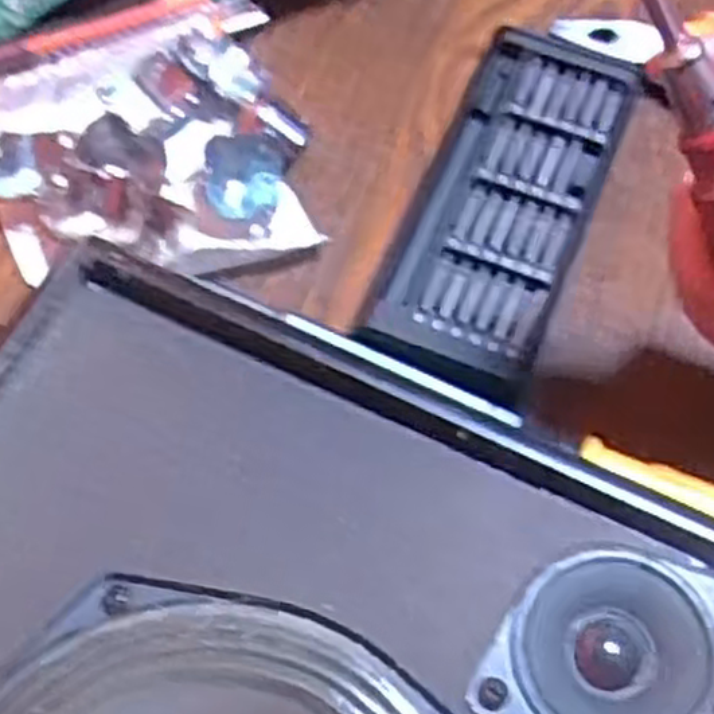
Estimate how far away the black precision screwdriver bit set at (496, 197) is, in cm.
39.4
